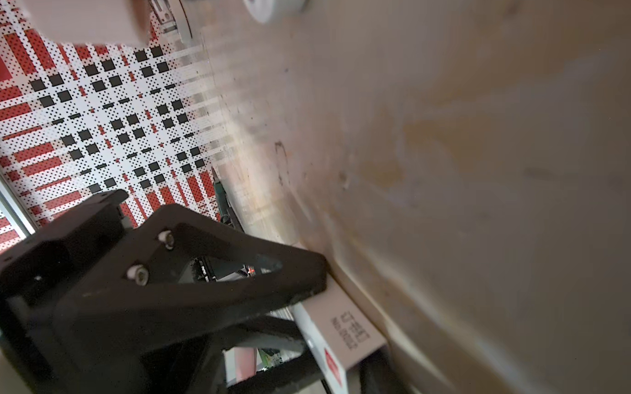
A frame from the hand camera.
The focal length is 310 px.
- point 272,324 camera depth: 14.1 cm
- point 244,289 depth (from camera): 10.0 cm
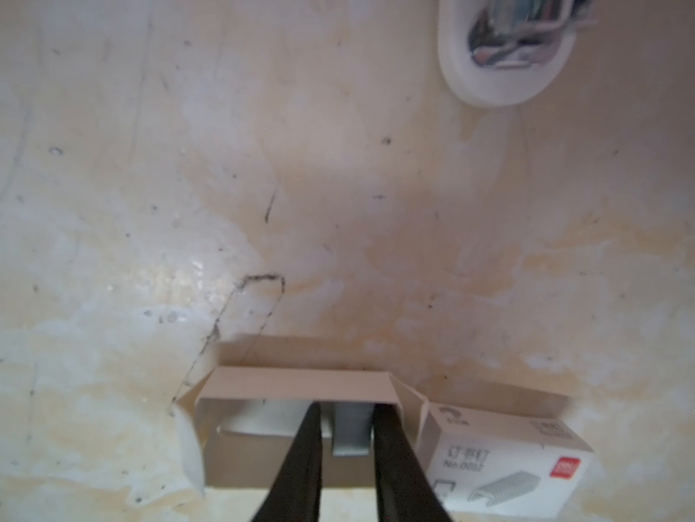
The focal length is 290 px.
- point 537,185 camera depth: 7.8 cm
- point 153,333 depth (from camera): 8.3 cm
